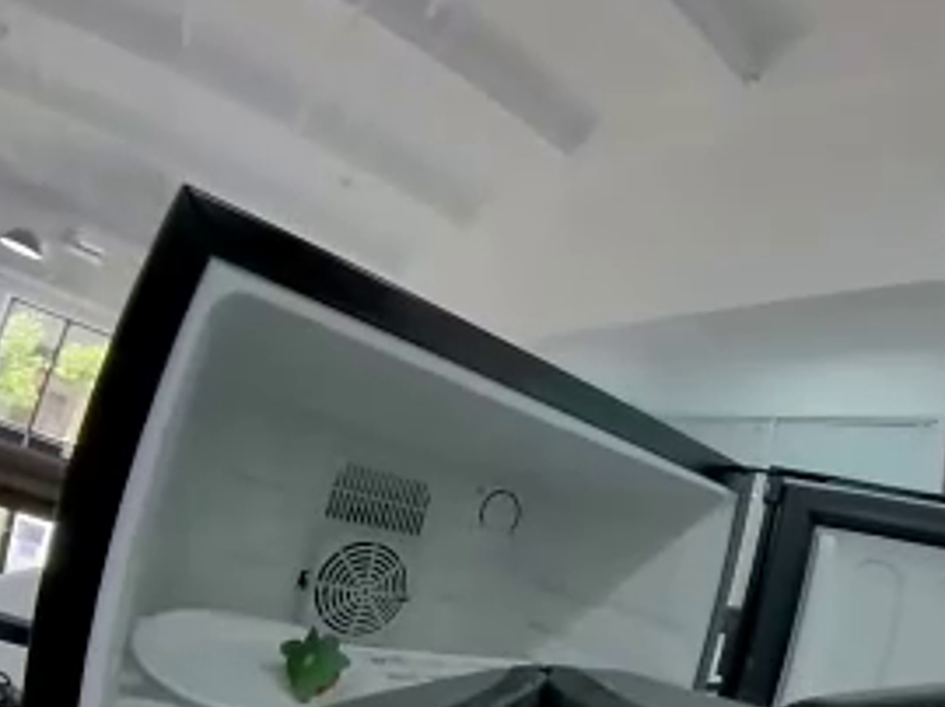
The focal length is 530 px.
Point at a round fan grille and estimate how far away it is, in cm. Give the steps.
Position in the image: (362, 582)
Edges: (313, 589), (404, 589)
Size in the image = 404 − 313 = 91 px
Actual size ≈ 7.4 cm
Depth = focal length × actual size / size in the image = 530 × 7.4 / 91 = 43.1 cm
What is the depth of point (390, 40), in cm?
267.1
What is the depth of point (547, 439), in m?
0.308
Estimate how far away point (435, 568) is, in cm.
45.4
